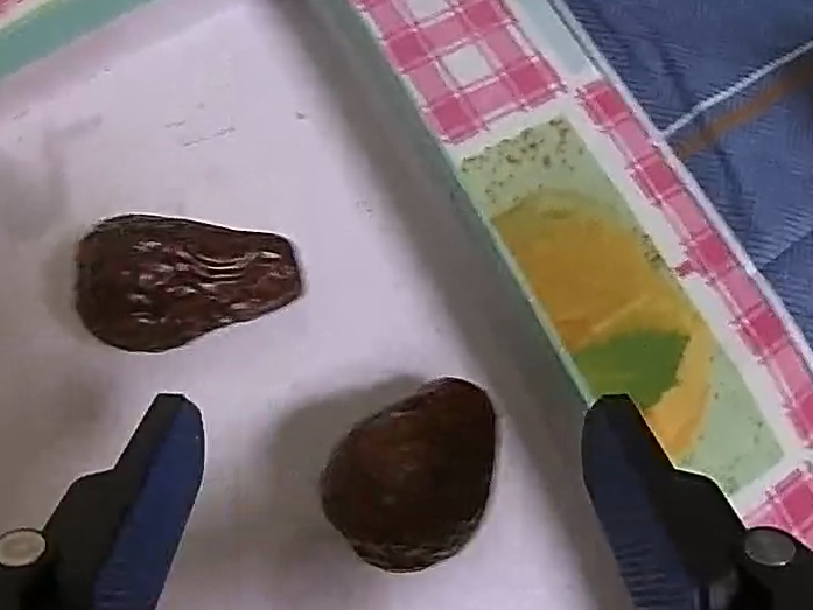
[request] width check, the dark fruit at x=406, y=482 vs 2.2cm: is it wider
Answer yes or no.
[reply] Yes
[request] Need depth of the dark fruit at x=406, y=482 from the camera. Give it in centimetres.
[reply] 13.1cm
